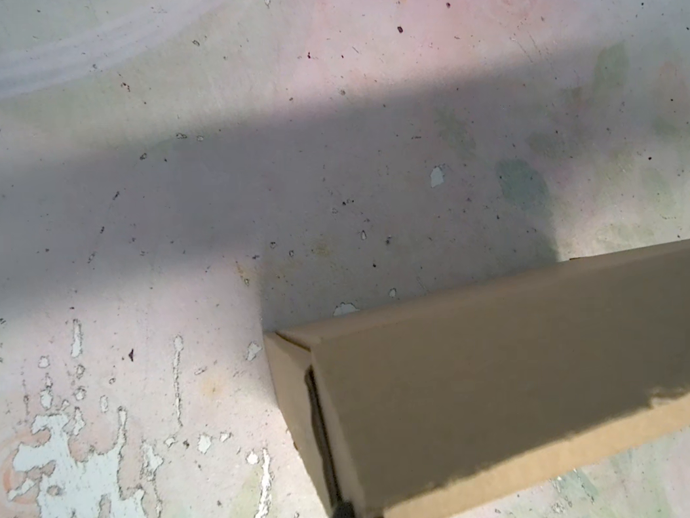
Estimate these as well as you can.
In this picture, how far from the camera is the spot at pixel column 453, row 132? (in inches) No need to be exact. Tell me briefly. The distance between the lens and the spot at pixel column 453, row 132 is 11 in.
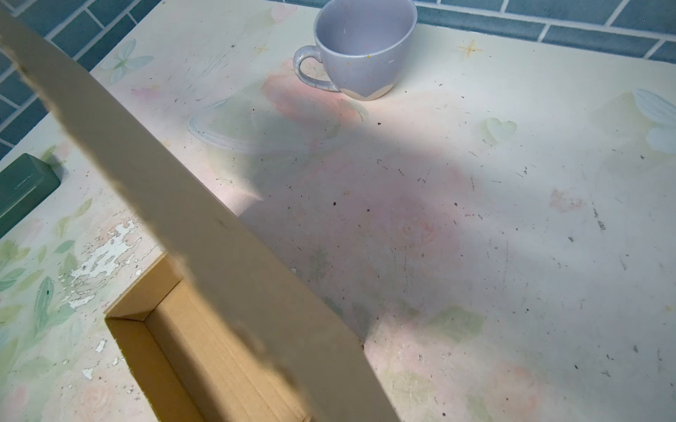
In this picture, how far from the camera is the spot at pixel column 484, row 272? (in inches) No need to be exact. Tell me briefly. The distance between the lens and the spot at pixel column 484, row 272 is 9 in.
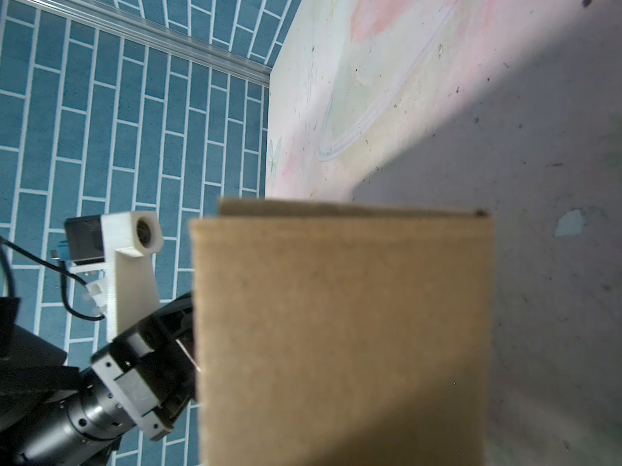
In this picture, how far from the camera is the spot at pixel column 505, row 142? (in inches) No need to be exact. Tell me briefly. The distance between the lens and the spot at pixel column 505, row 142 is 5 in.
